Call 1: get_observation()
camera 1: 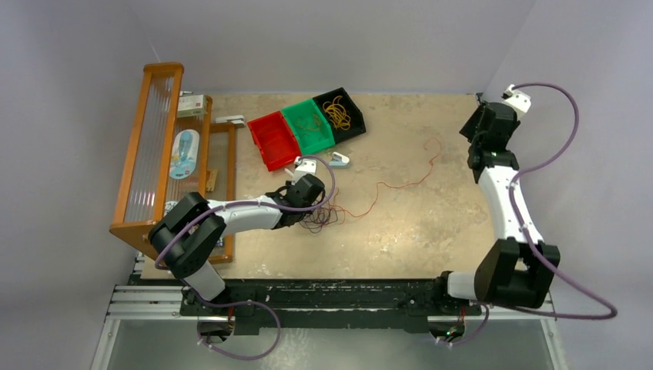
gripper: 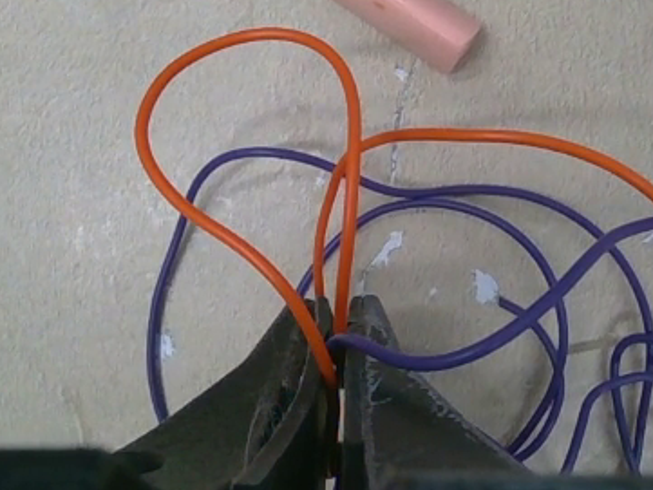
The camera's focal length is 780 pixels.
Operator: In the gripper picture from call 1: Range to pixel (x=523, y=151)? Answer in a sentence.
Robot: From where the picture was taken, pixel (x=523, y=151) is about 15.9cm away.
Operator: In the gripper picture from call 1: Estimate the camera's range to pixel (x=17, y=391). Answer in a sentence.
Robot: The distance between the camera and pixel (x=17, y=391) comes out to 18.1cm.
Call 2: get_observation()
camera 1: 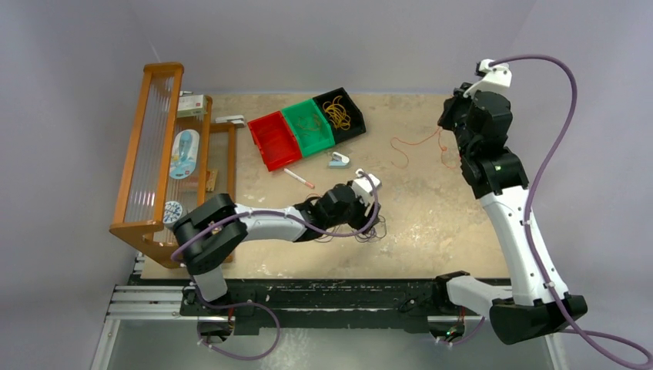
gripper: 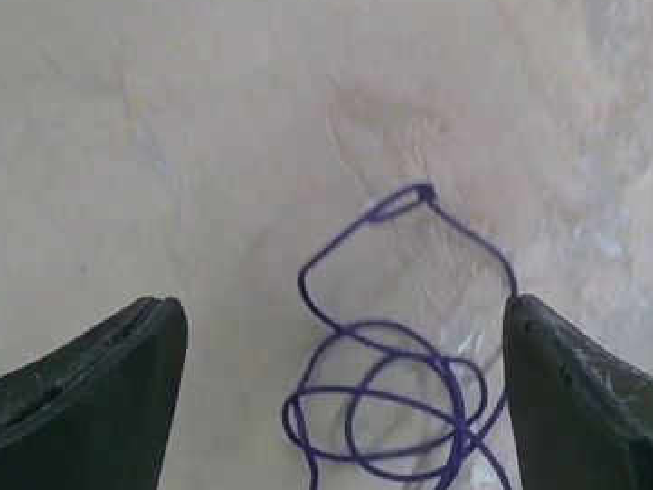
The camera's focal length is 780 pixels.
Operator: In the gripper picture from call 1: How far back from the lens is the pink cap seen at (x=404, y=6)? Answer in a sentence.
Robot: The distance from the camera to the pink cap seen at (x=404, y=6) is 15.2cm.
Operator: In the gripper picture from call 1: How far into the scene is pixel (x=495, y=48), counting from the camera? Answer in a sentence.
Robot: Pixel (x=495, y=48) appears at a camera distance of 15.7cm.
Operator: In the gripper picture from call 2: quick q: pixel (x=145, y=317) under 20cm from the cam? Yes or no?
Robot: yes
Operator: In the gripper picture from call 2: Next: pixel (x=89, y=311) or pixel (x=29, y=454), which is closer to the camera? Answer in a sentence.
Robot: Between pixel (x=89, y=311) and pixel (x=29, y=454), the one that comes first in depth is pixel (x=29, y=454).
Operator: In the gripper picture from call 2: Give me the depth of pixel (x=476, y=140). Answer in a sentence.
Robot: Relative to the camera, pixel (x=476, y=140) sits at a depth of 23.5cm.
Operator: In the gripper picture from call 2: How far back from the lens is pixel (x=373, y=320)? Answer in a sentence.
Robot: The camera sees pixel (x=373, y=320) at a depth of 22.3cm.
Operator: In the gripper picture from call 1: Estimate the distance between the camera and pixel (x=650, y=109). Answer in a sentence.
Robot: In camera coordinates, pixel (x=650, y=109) has a depth of 15.5cm.
